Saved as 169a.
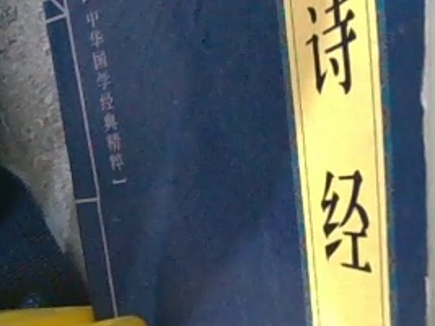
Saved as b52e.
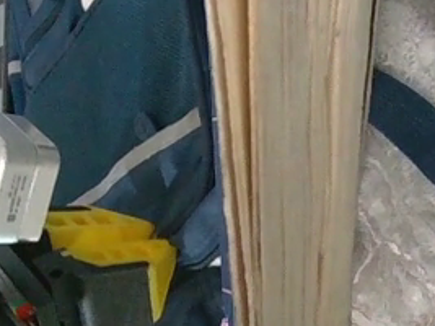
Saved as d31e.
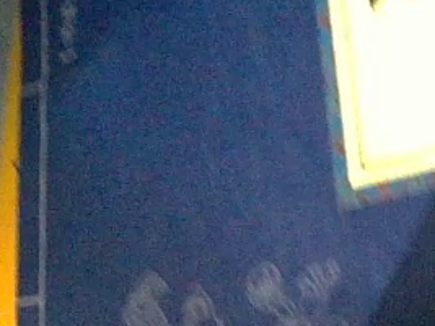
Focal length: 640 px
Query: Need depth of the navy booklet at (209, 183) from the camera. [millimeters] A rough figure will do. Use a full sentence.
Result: The navy booklet at (209, 183) appears at a camera distance of 109 mm.
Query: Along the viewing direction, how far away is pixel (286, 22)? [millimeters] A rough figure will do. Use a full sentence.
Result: Measured from the camera, pixel (286, 22) is 105 mm away.
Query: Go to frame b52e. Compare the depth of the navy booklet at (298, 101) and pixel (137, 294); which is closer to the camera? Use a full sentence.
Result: Looking at the navy booklet at (298, 101) and pixel (137, 294), what sits nearer the lens is the navy booklet at (298, 101).
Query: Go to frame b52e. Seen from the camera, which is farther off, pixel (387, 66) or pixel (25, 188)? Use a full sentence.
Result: Between pixel (387, 66) and pixel (25, 188), the object deeper in the scene is pixel (387, 66).
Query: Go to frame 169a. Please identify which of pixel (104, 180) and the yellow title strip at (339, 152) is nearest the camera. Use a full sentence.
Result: Of pixel (104, 180) and the yellow title strip at (339, 152), the one in front from the camera's view is the yellow title strip at (339, 152).
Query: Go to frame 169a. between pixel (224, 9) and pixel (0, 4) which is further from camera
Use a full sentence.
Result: Between pixel (0, 4) and pixel (224, 9), the one that lies farther from the camera is pixel (0, 4).
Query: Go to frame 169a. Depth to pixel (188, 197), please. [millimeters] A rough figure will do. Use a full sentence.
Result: From where the picture was taken, pixel (188, 197) is about 155 mm away.
